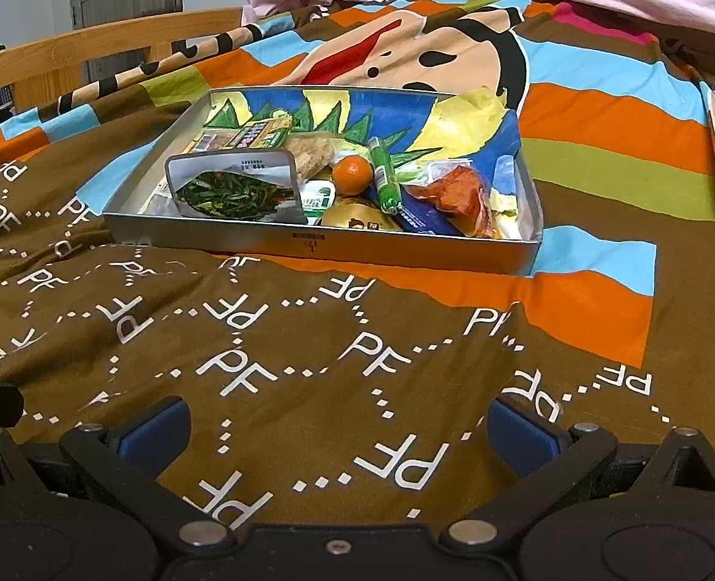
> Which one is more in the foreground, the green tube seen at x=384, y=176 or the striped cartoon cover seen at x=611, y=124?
The green tube
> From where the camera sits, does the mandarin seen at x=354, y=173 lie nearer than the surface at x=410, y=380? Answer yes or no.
No
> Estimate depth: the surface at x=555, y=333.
25.1 cm
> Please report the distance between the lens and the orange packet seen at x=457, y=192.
35.7 cm
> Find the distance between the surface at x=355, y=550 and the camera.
5.2 cm
